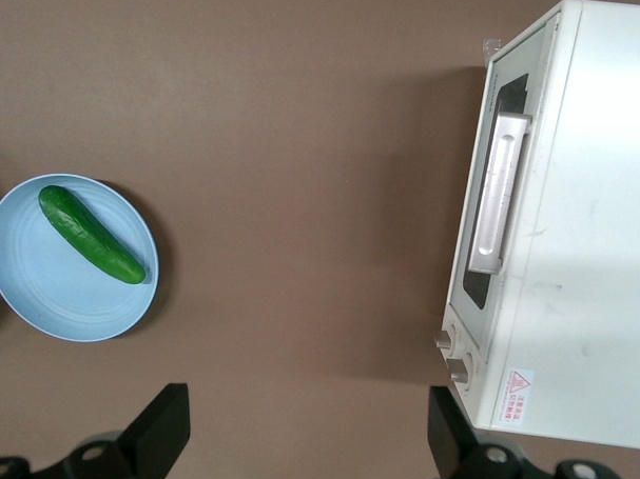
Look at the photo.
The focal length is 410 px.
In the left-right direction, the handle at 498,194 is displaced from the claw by 14 cm to the right.
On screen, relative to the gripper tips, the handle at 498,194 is higher.
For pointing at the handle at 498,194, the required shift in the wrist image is up.
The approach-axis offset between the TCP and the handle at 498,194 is 19 cm.
